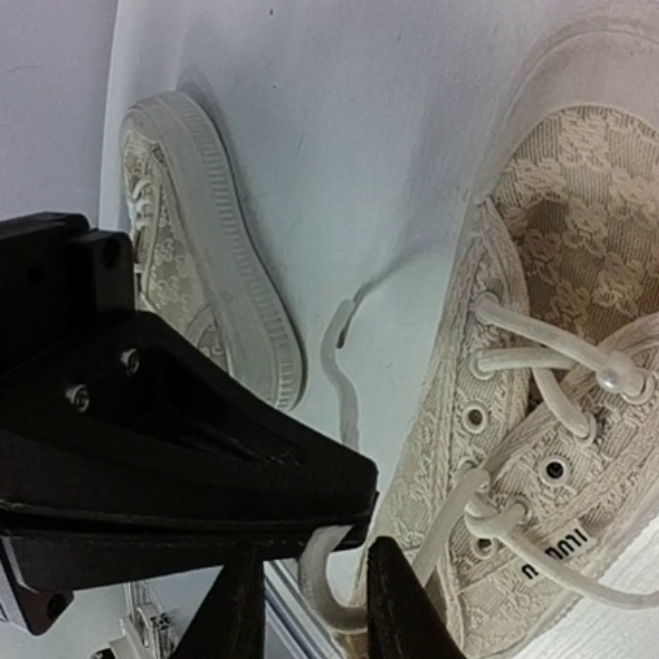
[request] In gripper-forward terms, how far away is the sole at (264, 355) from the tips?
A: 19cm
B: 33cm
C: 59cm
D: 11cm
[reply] A
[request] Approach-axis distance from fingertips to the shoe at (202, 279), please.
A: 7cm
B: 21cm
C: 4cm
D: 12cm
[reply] B
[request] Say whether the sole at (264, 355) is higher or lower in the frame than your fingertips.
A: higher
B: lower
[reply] A
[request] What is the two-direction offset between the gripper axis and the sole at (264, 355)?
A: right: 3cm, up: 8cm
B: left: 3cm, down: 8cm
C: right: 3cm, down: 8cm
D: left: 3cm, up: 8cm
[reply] B
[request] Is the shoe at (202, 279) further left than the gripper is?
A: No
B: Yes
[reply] B
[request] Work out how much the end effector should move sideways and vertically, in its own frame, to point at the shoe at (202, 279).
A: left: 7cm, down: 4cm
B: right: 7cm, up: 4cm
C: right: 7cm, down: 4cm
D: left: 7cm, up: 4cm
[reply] A
